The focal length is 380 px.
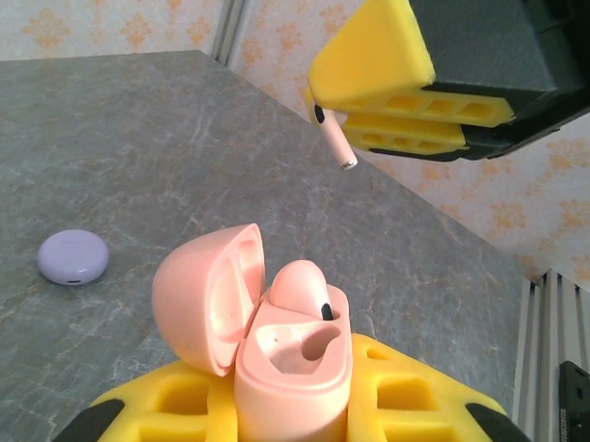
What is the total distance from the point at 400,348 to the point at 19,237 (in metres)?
0.353

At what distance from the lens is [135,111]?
0.499 m

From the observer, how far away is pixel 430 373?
7.0 cm

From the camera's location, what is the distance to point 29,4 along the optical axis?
0.461 metres

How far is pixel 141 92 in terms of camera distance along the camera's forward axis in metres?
0.538

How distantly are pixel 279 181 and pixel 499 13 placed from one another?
40.7 cm

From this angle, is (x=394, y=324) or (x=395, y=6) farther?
(x=394, y=324)

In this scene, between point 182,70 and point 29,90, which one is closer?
point 29,90

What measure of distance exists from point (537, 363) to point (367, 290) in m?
0.232

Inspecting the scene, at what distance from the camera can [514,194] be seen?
61.1 centimetres

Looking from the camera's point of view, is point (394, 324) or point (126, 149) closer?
point (394, 324)

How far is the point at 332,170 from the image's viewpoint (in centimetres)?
58.3

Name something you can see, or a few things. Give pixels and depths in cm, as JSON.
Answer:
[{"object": "tiny salmon-pink earbud", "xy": [333, 133], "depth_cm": 12.6}, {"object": "rounded salmon-pink plastic charging case", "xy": [292, 383], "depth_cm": 5.8}]

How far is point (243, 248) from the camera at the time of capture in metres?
0.089

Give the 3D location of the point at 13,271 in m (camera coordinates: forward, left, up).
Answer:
(0.279, 0.212, -0.038)

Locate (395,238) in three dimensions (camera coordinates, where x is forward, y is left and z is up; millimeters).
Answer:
(514, -136, -23)

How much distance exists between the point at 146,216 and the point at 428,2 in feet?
1.072

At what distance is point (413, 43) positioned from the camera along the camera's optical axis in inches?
4.14
